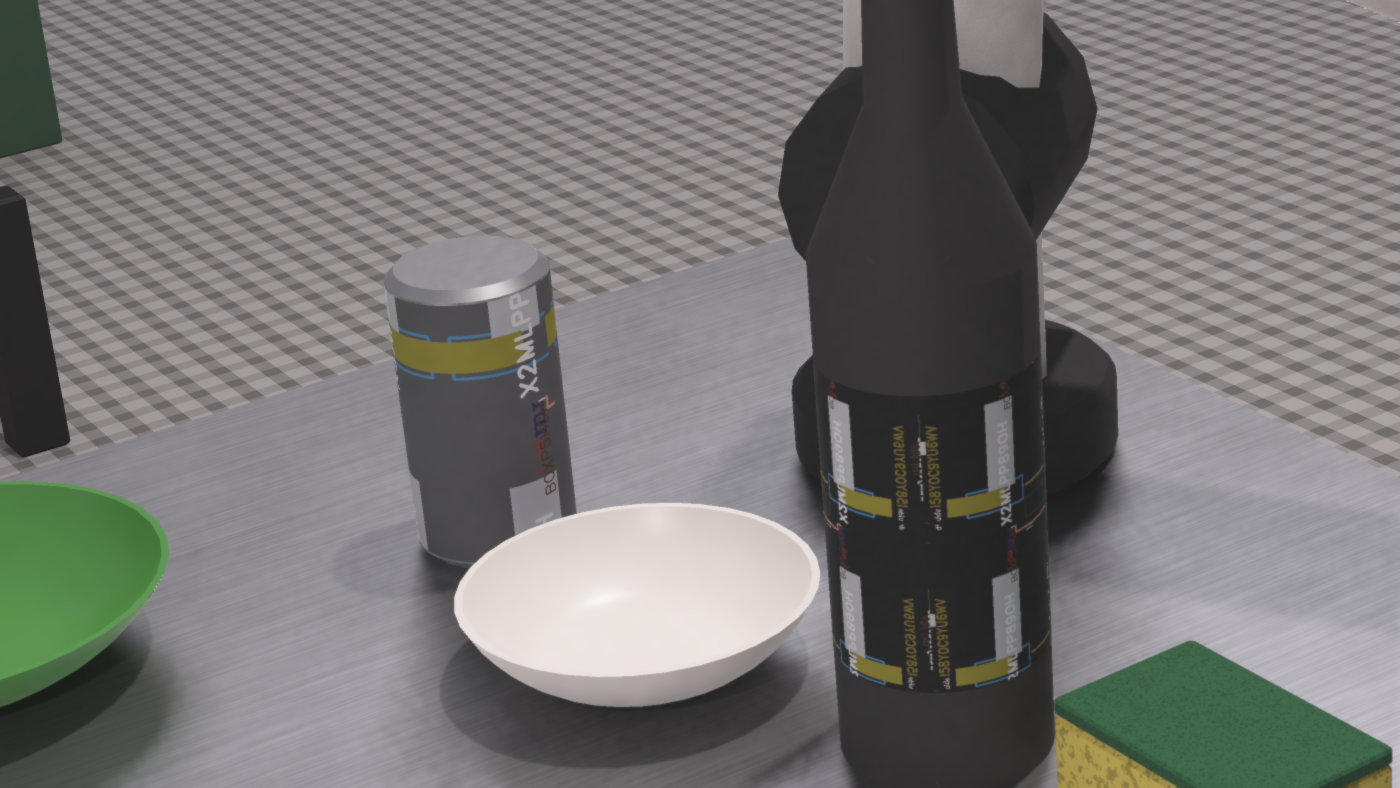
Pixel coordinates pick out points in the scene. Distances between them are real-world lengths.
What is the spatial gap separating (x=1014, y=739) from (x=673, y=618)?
0.572 ft

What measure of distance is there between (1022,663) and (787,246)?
0.524m

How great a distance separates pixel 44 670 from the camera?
1.078 metres

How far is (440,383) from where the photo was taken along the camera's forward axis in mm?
1155

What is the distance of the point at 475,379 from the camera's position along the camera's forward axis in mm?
1152

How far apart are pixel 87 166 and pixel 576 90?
62.7cm

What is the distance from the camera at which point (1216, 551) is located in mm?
1153

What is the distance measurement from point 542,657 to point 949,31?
31.3cm

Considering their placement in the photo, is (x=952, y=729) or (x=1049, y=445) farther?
(x=1049, y=445)

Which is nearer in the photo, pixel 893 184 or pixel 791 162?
pixel 893 184

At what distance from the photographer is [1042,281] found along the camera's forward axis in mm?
1217

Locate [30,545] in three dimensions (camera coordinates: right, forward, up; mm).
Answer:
(-275, 1208, -62)

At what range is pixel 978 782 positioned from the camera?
1.007m

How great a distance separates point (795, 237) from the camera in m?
1.182

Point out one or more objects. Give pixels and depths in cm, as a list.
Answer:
- can [479,393]: 115.5 cm

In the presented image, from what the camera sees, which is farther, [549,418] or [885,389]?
[549,418]

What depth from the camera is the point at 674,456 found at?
4.179 feet

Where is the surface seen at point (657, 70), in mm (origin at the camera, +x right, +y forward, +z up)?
(-56, 3843, 423)
